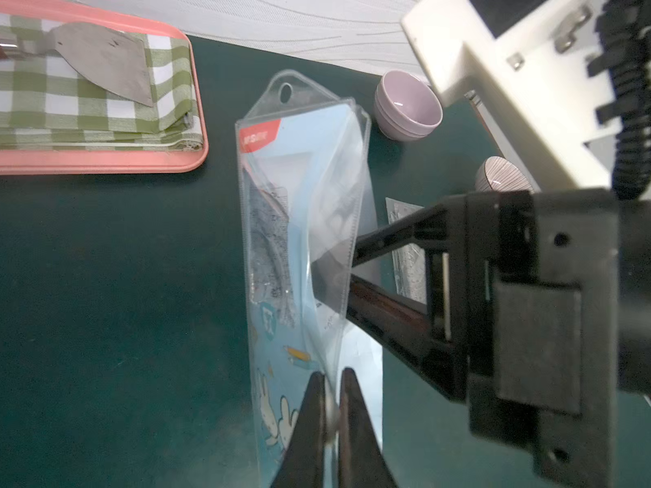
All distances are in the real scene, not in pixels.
- How distant is pixel (241, 452) from pixel (118, 434)?
- Close to 9.0 cm.
- What depth would a depth sensor at the camera report for pixel (59, 236)?
- It's roughly 23.4 cm from the lens.
- Please tell me the depth of pixel (594, 232) as seen from the camera.
- It's 6.6 cm away.
- Does pixel (118, 434) appear closer to the camera than pixel (205, 269) in this picture?
- Yes.
- Tell me how far it is between pixel (594, 232) and pixel (567, 357).
- 3.0 cm
- camera to pixel (567, 357) distance pls
- 6.8 cm from the camera.
